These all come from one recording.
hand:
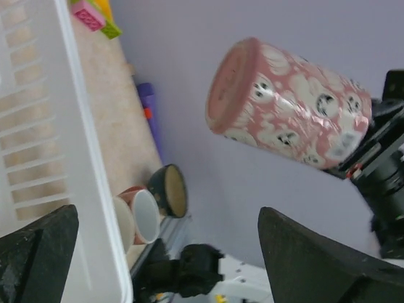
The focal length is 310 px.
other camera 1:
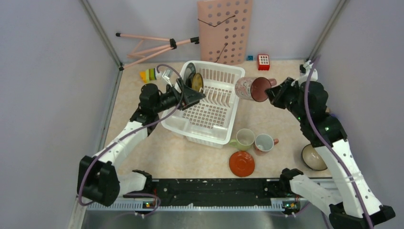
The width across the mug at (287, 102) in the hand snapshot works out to 7.7 cm.
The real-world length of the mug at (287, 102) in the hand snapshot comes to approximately 13.4 cm.
